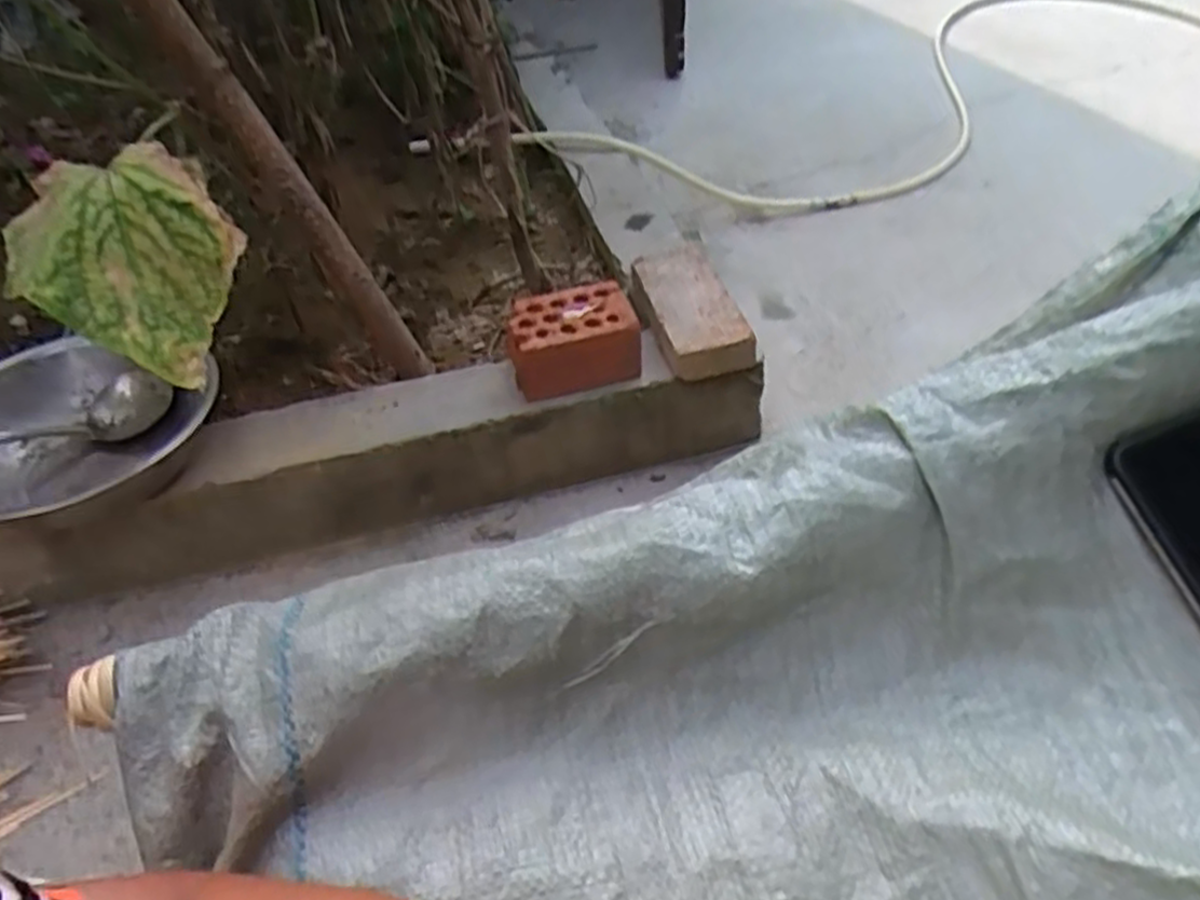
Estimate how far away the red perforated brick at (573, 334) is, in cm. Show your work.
Edge pixels: (508, 354), (640, 326)
Actual span ~ 17.3 cm
Span in the image = sqrt((640 - 508)**2 + (354 - 326)**2) = 135 px
Focal length ~ 820 px
Distance = focal length * actual span / span in the image = 820 * 17.3 / 135 = 105.1 cm
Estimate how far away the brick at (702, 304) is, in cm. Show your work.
Edge pixels: (659, 252), (726, 374)
Actual span ~ 18.9 cm
Span in the image = sqrt((726 - 659)**2 + (374 - 252)**2) = 139 px
Distance = focal length * actual span / span in the image = 820 * 18.9 / 139 = 111.5 cm
